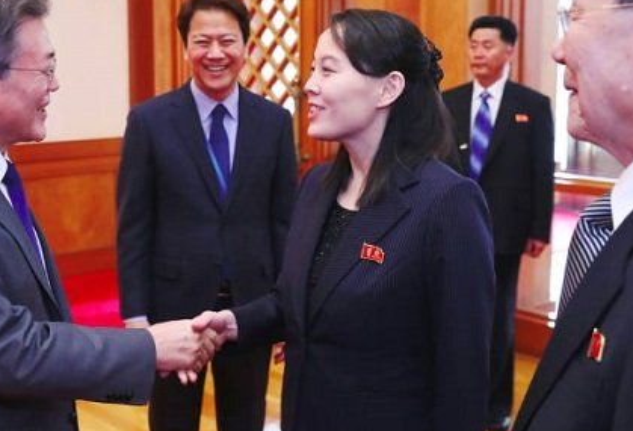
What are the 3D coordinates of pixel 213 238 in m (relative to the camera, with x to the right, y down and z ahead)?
(-0.29, 0.06, 2.51)

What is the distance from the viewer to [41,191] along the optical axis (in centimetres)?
567

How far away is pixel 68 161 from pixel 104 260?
29.3 inches

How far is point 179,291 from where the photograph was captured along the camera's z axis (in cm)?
252

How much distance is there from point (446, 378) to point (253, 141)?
1208mm

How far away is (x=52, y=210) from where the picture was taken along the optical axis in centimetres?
576

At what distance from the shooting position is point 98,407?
3814 millimetres

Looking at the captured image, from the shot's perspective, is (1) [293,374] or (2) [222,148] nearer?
(1) [293,374]

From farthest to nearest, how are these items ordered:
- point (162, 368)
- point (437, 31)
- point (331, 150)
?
point (331, 150) → point (437, 31) → point (162, 368)

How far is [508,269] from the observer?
373cm

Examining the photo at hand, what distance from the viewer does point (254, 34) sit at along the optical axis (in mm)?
5969

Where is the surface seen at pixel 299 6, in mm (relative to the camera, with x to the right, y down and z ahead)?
(-105, -1317, 5520)

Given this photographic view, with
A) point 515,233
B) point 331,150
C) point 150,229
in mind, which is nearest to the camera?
point 150,229

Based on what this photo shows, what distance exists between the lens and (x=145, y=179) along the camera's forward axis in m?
2.53

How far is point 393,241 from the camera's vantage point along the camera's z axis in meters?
1.63

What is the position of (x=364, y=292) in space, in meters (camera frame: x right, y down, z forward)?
(0.09, 0.14, 1.62)

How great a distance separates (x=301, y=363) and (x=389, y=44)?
0.65m

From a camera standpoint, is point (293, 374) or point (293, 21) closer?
point (293, 374)

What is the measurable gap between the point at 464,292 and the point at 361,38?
539 millimetres

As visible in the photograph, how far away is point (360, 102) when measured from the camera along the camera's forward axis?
1.73 metres

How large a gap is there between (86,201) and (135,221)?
3.55m

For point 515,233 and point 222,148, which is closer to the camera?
point 222,148

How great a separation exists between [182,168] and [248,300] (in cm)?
43
